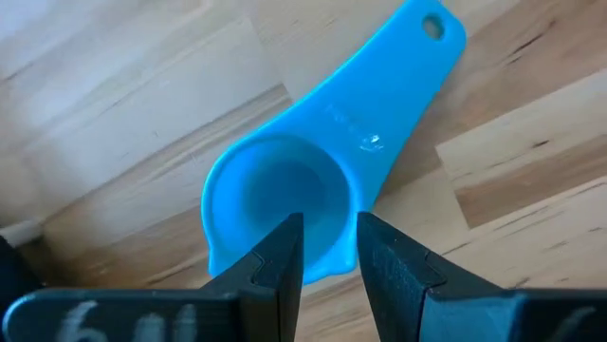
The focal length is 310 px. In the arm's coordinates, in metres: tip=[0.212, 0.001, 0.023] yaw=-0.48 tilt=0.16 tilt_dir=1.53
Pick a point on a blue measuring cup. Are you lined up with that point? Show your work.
Blue measuring cup: pixel (308, 166)
Spot straight below the gripper: (333, 210)
Offset right in the image ≈ -0.011 m
Offset up in the image ≈ 0.017 m
Image right, in the arm's axes = (cos(yaw), sin(yaw)) = (cos(-0.48), sin(-0.48)) = (0.887, -0.462)
Image up, in the arm's axes = (-sin(yaw), cos(yaw)) = (0.462, 0.887)
Move = offset right × image right + offset up × image up = -0.011 × (0.887, -0.462) + 0.017 × (0.462, 0.887) = (-0.002, 0.020) m
Target = tip + move = (0.212, 0.001) + (-0.002, 0.020) = (0.210, 0.021) m
Length of the move = √((-0.002)² + 0.020²) = 0.02010 m
Lined up (within 0.02 m)? 0.02010 ≥ 0.02, so no
